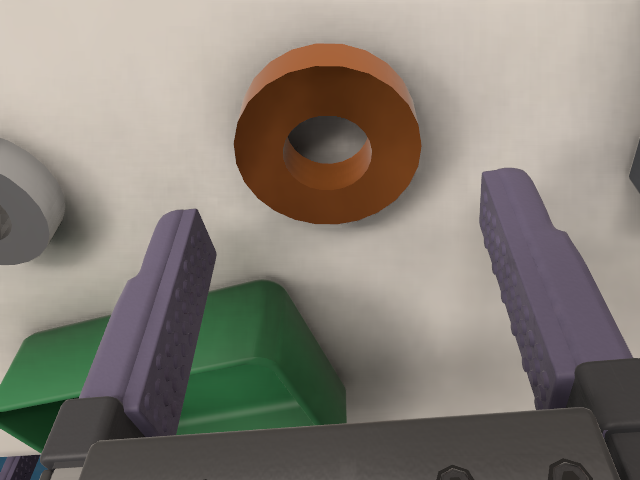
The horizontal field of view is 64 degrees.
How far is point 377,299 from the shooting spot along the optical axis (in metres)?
0.18

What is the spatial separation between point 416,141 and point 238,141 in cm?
4.3

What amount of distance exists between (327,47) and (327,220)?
0.04m

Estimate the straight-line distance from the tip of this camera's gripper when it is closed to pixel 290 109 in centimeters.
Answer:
2.9

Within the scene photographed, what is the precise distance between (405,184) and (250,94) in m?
0.04

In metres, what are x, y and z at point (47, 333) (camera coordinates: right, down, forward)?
(-0.102, 0.035, 0.192)

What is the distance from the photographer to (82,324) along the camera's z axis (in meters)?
0.19

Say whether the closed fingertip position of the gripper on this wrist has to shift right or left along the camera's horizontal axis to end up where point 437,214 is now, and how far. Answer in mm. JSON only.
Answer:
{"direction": "right", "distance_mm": 31}

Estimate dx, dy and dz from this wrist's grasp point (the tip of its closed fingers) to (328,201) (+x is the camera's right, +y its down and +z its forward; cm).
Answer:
(-0.3, -0.4, 0.7)

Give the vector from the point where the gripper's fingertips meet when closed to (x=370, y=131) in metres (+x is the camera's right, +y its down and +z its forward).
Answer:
(0.007, -0.019, -0.008)

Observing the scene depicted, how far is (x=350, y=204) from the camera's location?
138 millimetres

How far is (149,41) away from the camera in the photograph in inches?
4.74

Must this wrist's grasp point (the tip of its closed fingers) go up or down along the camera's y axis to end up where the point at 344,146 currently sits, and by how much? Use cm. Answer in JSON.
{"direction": "up", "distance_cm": 1.9}

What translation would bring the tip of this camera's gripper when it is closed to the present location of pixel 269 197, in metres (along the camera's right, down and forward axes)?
(-0.018, -0.005, 0.006)

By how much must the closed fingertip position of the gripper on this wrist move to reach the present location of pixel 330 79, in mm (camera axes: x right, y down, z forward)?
(-3, -29, -17)

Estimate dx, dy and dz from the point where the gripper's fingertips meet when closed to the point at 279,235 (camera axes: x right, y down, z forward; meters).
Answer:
(-0.018, 0.005, 0.032)

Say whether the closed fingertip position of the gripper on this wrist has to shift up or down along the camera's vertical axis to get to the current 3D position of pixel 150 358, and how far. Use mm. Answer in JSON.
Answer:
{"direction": "down", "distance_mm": 29}

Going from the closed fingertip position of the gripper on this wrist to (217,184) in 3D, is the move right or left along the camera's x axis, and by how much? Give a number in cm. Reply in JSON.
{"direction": "left", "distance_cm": 3.5}

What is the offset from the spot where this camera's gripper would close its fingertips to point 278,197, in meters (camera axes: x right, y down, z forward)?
(-0.016, -0.005, 0.006)

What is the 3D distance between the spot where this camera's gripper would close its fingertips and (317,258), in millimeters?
41
